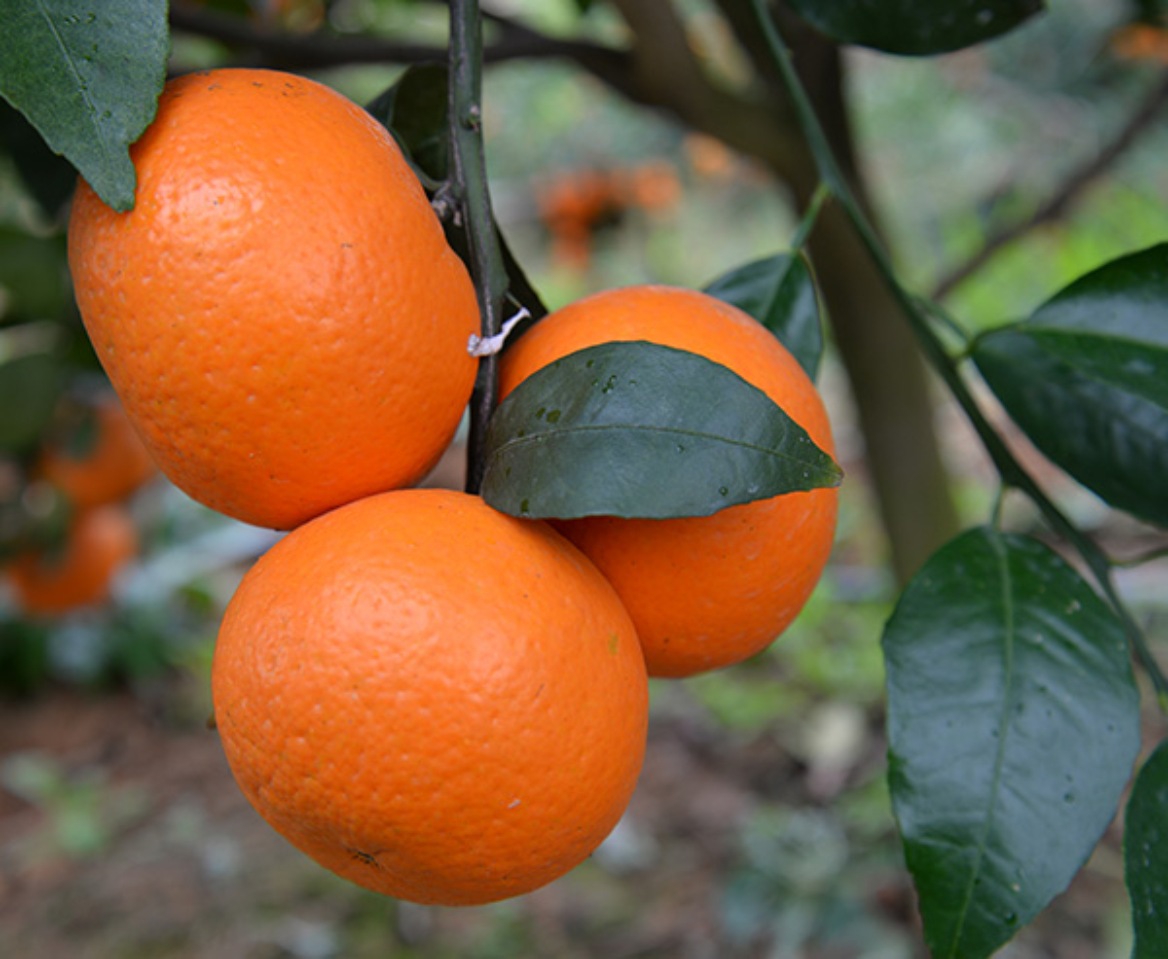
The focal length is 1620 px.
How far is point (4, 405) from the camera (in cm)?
51.3
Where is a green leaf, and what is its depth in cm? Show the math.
Position in the image: (643, 440)
Edge pixels: (487, 436), (838, 467)
Apparent size = sqrt((838 - 487)^2 + (467 - 436)^2) = 352 px
True size: about 5.5 cm
Depth = focal length * true size / apparent size = 1620 * 5.5 / 352 = 25.3 cm
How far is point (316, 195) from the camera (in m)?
0.254
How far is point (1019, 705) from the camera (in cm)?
28.8
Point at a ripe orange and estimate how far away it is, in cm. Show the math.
Position in the image: (275, 300)
Edge pixels: (193, 74), (349, 498)
Apparent size = sqrt((349 - 193)^2 + (498 - 74)^2) = 452 px
True size: about 7.2 cm
Depth = focal length * true size / apparent size = 1620 * 7.2 / 452 = 25.8 cm
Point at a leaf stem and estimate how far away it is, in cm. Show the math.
Position in the image: (810, 218)
Edge pixels: (793, 251), (826, 183)
Apparent size = sqrt((826 - 793)^2 + (251 - 183)^2) = 76 px
True size: about 1.6 cm
Depth = focal length * true size / apparent size = 1620 * 1.6 / 76 = 34.1 cm
